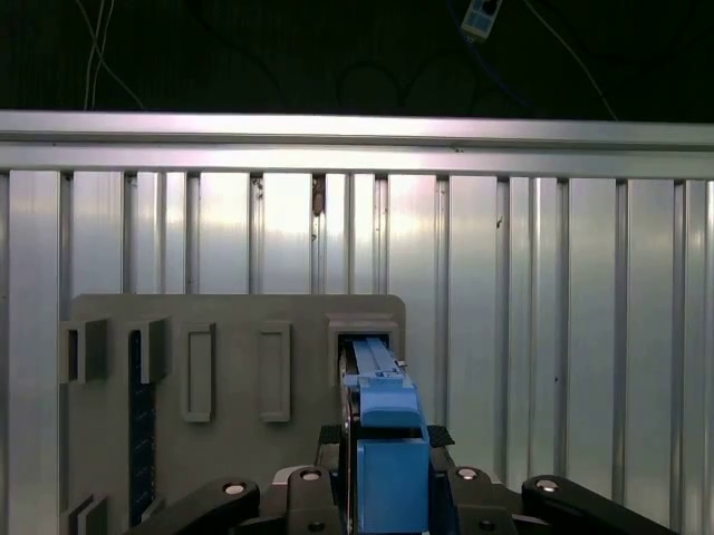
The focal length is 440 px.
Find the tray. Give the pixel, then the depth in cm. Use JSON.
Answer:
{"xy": [223, 445], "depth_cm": 27.3}

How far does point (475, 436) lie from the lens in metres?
0.29

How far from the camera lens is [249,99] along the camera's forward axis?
1.09 m

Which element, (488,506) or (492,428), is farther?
(492,428)

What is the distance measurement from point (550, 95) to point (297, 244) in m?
1.07

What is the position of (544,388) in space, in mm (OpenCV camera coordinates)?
(125, 76, 290)

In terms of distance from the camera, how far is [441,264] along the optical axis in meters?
0.29

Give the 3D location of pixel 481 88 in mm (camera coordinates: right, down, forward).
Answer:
(319, -462, 1106)

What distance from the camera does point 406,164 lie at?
286 mm

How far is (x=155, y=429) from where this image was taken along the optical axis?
272 mm

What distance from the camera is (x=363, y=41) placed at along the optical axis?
109.8 cm

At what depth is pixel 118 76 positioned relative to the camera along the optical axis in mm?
1088

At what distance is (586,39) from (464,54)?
0.32 meters

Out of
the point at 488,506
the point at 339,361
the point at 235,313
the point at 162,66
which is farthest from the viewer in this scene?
the point at 162,66

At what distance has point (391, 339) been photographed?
9.26 inches

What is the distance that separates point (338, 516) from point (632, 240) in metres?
0.28

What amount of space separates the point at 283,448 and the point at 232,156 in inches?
7.35

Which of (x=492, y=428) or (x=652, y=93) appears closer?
(x=492, y=428)
